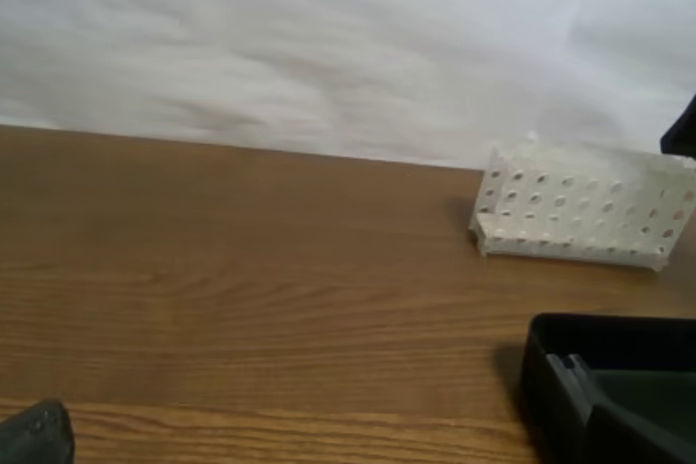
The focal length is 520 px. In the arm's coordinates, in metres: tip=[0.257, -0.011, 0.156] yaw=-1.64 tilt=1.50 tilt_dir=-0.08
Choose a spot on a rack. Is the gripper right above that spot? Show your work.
Rack: pixel (590, 207)
Going straight down, the gripper lands: below the image
Gap right in the image ≈ 0.241 m
Gap up in the image ≈ 0.356 m
Image right, in the arm's axes = (cos(yaw), sin(yaw)) = (cos(-1.64), sin(-1.64)) = (-0.069, -0.998)
Image up, in the arm's axes = (-sin(yaw), cos(yaw)) = (0.998, -0.069)
Move = gap right × image right + gap up × image up = 0.241 × (-0.069, -0.998) + 0.356 × (0.998, -0.069) = (0.339, -0.265) m
Goal = tip + move = (0.257, -0.011) + (0.339, -0.265) = (0.596, -0.276) m
Length of the move = √(0.339² + (-0.265)²) = 0.430 m
Lined up (within 0.02 m)? 0.430 ≥ 0.02, so no
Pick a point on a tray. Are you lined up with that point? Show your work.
Tray: pixel (690, 417)
Going straight down, the gripper lands: below the image
Gap right in the image ≈ 0.250 m
Gap up in the image ≈ 0.169 m
Image right, in the arm's axes = (cos(yaw), sin(yaw)) = (cos(-1.64), sin(-1.64)) = (-0.069, -0.998)
Image up, in the arm's axes = (-sin(yaw), cos(yaw)) = (0.998, -0.069)
Move = gap right × image right + gap up × image up = 0.250 × (-0.069, -0.998) + 0.169 × (0.998, -0.069) = (0.151, -0.261) m
Goal = tip + move = (0.257, -0.011) + (0.151, -0.261) = (0.408, -0.272) m
Length of the move = √(0.151² + (-0.261)²) = 0.302 m
Lined up (within 0.02 m)? 0.302 ≥ 0.02, so no
